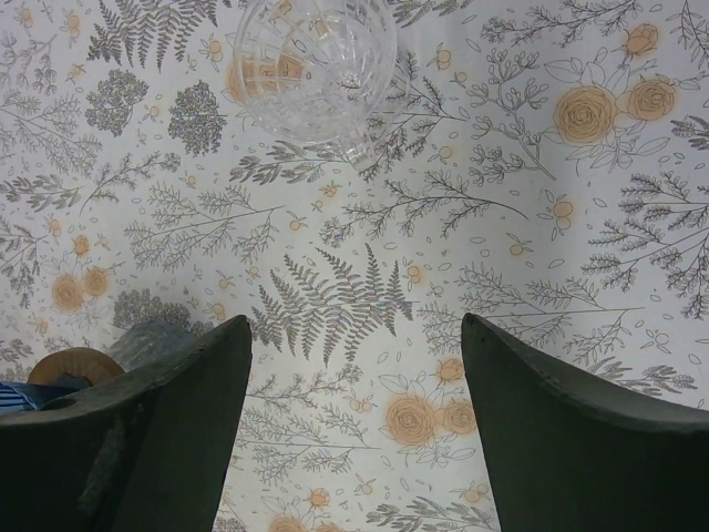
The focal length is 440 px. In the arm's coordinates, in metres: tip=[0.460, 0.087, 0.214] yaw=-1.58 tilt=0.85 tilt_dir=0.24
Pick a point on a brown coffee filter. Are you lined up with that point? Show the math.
Brown coffee filter: pixel (82, 362)
Going straight down, the gripper lands at: (428, 281)
Offset right in the image ~ -0.232 m
Offset up in the image ~ -0.052 m
Image right, in the arm's axes = (cos(yaw), sin(yaw)) = (cos(-1.58), sin(-1.58)) = (-0.009, -1.000)
Image up, in the arm's axes = (-sin(yaw), cos(yaw)) = (1.000, -0.009)
Move = offset right * image right + offset up * image up = -0.232 * (-0.009, -1.000) + (-0.052) * (1.000, -0.009) = (-0.050, 0.232) m
Goal = tip + move = (0.460, 0.087) + (-0.050, 0.232) = (0.410, 0.319) m
Distance to move = sqrt((-0.050)**2 + 0.232**2) = 0.237 m
Lined up (within 0.02 m)? 0.237 >= 0.02, so no
